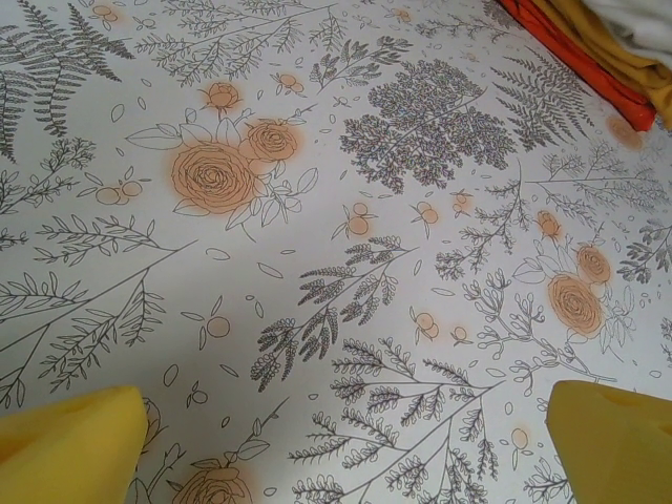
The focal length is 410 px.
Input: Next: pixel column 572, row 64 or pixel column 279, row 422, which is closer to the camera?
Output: Pixel column 279, row 422.
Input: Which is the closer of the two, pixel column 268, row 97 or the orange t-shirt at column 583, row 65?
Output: Pixel column 268, row 97.
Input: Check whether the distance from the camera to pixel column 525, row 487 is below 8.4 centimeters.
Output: Nope.
